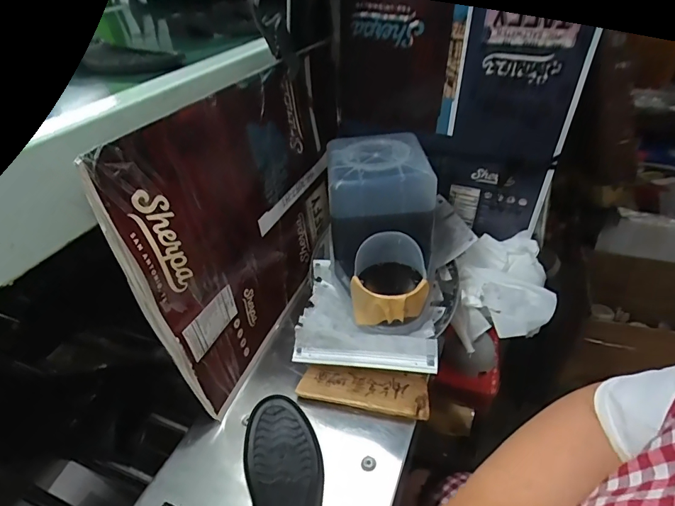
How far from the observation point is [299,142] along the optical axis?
60.2 cm

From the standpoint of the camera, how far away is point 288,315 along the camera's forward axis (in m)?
0.648

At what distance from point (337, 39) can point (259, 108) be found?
0.213 meters

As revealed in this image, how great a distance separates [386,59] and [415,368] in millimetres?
423

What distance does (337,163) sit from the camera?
54.6 cm

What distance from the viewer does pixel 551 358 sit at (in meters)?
1.024

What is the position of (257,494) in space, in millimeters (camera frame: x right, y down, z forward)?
(-78, 237, 410)

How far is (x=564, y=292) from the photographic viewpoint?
1224 mm

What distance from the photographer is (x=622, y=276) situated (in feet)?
3.895

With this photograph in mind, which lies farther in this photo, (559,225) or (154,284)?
(559,225)

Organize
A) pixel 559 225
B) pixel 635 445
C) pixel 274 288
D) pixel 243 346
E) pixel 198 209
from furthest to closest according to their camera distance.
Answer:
pixel 559 225 > pixel 274 288 > pixel 243 346 > pixel 198 209 > pixel 635 445

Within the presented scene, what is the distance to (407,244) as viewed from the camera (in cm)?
50.6

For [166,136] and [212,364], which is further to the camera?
[212,364]

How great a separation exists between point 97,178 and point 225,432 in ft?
1.035

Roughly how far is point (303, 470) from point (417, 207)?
1.066 ft

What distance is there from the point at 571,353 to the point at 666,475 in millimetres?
877

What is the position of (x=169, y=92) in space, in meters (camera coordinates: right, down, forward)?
(-0.168, -0.161, 0.420)

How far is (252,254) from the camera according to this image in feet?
1.724

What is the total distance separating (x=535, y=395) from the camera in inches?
42.28

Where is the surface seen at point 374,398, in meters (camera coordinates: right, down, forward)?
(0.042, 0.168, 0.483)

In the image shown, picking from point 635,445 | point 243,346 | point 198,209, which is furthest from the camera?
point 243,346

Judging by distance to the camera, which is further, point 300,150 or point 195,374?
point 300,150

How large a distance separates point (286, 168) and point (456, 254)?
0.273 meters
